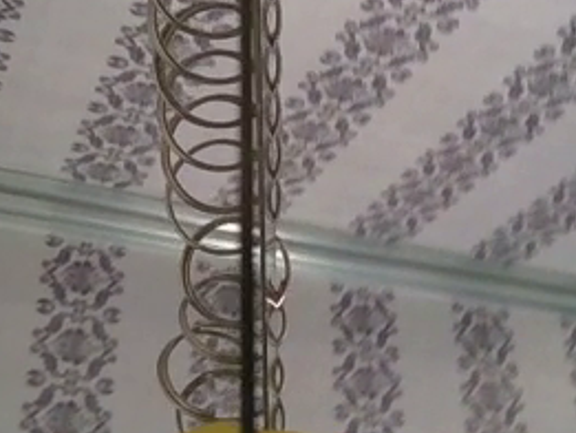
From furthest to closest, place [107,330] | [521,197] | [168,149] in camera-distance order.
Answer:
[521,197] > [107,330] > [168,149]

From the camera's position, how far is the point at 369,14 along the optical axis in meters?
0.560

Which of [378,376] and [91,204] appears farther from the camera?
[378,376]

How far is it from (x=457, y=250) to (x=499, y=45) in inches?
12.87

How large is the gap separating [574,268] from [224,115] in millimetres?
460

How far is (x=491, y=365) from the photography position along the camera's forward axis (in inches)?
34.73

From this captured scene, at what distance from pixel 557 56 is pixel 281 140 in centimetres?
21.7

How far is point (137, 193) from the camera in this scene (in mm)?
765

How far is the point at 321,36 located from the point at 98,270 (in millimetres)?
304

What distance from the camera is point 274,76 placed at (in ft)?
2.026

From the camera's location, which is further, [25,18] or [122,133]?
[122,133]

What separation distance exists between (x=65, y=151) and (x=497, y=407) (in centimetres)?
48.0

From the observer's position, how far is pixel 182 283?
78.0 centimetres

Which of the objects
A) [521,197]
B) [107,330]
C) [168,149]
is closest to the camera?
[168,149]

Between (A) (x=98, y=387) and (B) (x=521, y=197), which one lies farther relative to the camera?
(B) (x=521, y=197)

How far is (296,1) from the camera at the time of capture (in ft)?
1.797

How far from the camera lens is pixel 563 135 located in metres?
0.699

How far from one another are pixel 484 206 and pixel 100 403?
378 millimetres

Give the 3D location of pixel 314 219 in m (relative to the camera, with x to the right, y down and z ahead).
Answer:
(0.024, 0.002, 0.816)

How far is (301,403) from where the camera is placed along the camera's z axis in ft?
2.558

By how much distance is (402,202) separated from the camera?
789 mm

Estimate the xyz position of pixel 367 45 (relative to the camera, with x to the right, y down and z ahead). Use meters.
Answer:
(0.054, -0.117, 0.589)

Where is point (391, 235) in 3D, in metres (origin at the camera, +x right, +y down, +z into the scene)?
(0.099, 0.017, 0.848)
